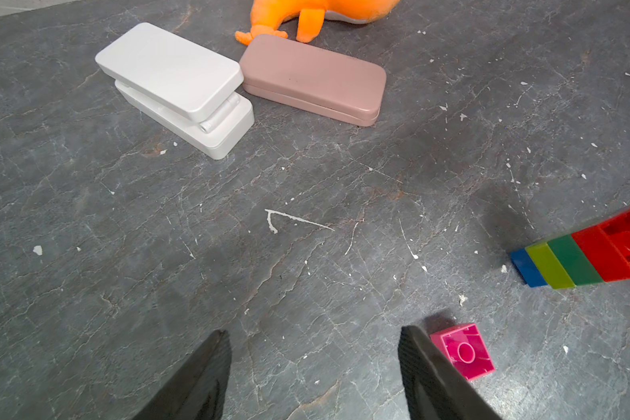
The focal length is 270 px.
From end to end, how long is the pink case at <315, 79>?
Probably 15.8 cm.
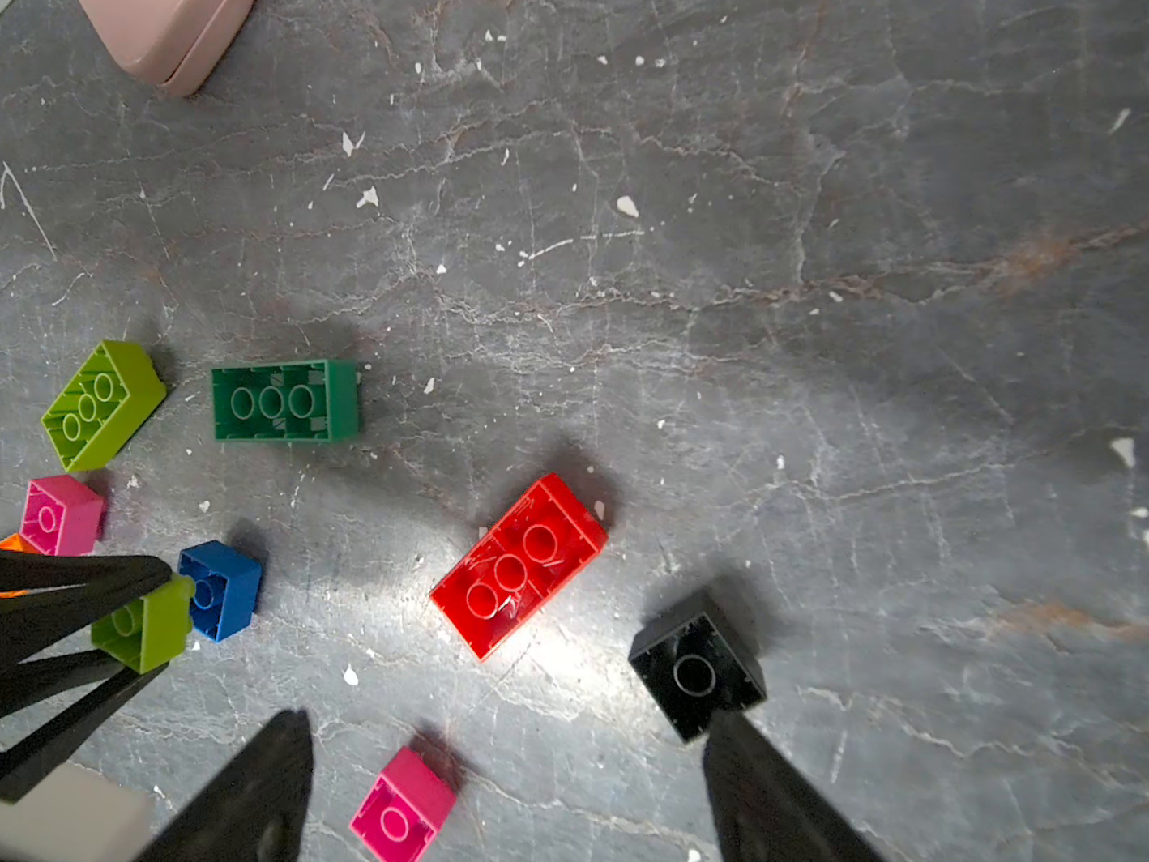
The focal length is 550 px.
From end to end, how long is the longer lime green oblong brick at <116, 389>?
Probably 7.1 cm.
